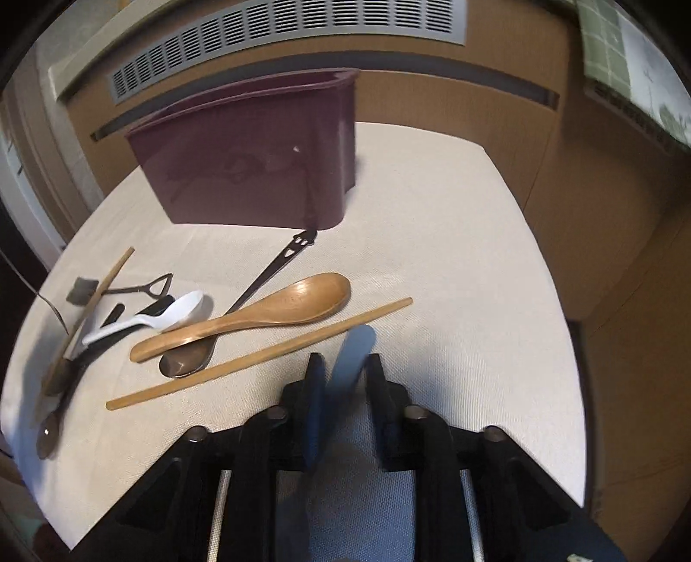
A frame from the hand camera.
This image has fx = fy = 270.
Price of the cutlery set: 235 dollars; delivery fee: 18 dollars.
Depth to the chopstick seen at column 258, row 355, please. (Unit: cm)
~13.3cm.
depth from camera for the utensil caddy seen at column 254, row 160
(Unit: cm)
~14.8cm.
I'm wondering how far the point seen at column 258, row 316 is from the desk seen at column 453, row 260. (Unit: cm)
~12.8cm.
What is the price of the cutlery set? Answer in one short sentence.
The cutlery set costs 235 dollars.
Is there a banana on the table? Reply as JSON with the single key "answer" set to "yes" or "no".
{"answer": "no"}
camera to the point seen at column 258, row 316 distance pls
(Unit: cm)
~14.2cm.
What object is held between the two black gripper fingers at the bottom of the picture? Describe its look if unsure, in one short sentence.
It is a flat, blue-grey utensil with a rounded tip.
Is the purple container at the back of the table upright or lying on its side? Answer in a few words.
It is upright.
